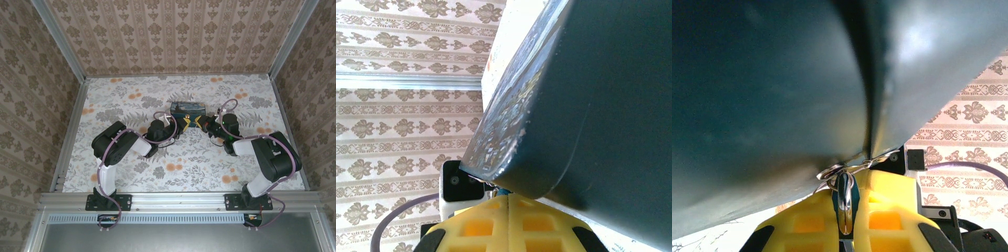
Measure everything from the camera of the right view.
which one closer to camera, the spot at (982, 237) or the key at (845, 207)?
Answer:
The key at (845, 207) is closer to the camera.
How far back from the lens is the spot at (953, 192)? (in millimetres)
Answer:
Roughly 597mm.
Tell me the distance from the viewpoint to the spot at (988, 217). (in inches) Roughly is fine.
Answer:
Somewhere near 23in.
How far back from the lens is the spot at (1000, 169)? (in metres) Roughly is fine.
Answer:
Depth: 0.59m.
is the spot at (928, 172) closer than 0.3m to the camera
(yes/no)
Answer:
no
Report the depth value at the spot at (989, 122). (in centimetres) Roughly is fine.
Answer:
Around 61cm.
